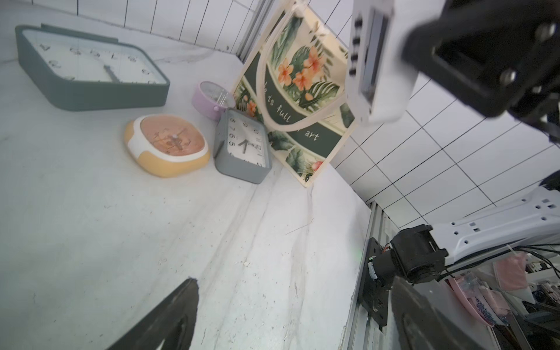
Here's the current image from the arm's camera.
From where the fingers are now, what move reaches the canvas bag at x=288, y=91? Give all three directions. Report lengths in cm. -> Along the gripper's own axes, the canvas bag at x=288, y=91 is offset from the fingertips by 0.1 cm to the left, 5.1 cm up and 35.9 cm forward.
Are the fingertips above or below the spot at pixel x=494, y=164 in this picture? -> In the picture, the fingertips are below the spot at pixel x=494, y=164.
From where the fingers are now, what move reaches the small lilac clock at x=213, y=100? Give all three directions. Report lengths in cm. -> Along the gripper's own axes, the small lilac clock at x=213, y=100 is offset from the fingertips by 16.4 cm to the left, 3.3 cm up and 38.1 cm forward.
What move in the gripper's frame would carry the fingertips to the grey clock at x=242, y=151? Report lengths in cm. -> The fingertips will meet the grey clock at x=242, y=151 after a gripper-frame move of 8.6 cm to the left, 3.6 cm down and 27.6 cm forward.
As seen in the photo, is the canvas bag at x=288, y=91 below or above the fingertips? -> The canvas bag at x=288, y=91 appears above the fingertips in the photo.
